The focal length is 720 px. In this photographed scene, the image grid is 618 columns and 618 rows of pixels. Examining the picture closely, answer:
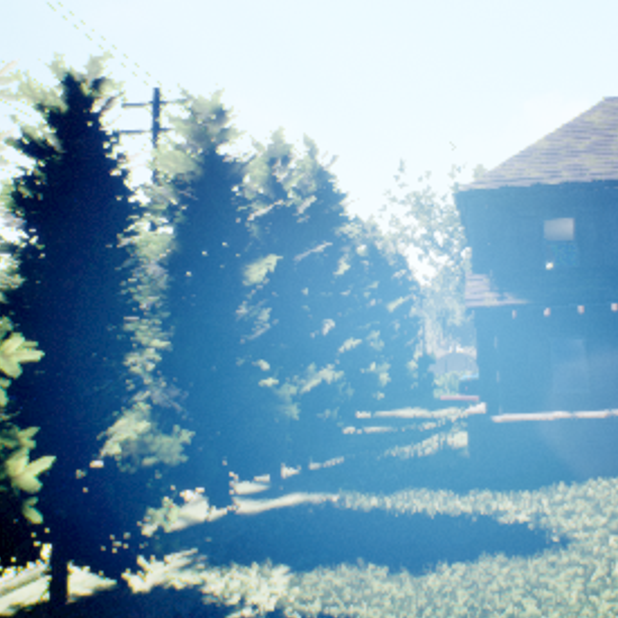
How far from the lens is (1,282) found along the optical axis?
42.0ft

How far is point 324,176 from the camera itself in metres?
29.6

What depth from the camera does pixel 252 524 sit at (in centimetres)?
1703

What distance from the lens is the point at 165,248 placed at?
58.0 ft

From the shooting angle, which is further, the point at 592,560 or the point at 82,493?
the point at 82,493

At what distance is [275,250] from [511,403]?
8.86m

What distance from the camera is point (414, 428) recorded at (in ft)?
89.3

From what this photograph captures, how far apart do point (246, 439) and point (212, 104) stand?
825 cm

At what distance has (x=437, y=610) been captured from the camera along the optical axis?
27.4 ft

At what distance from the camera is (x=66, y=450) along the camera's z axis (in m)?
12.4

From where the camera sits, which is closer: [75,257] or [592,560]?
[592,560]

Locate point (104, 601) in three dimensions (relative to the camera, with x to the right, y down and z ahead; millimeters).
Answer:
(-3151, 4630, 13023)

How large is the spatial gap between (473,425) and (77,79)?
405 inches

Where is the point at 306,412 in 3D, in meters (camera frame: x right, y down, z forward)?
(0.09, 3.02, 22.52)

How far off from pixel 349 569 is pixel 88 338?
19.1 ft

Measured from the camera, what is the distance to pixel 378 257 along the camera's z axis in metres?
39.7

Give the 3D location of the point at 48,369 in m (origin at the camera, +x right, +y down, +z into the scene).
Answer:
(-4.12, 0.90, 12.86)

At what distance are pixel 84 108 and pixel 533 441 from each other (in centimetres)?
1083

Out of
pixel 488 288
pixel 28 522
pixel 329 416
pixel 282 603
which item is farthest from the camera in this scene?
pixel 329 416

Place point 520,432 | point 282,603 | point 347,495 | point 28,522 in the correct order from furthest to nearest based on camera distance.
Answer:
point 347,495
point 520,432
point 28,522
point 282,603

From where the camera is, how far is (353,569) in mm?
11238

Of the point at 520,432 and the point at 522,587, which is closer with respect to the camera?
the point at 522,587

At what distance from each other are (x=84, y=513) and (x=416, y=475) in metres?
8.09
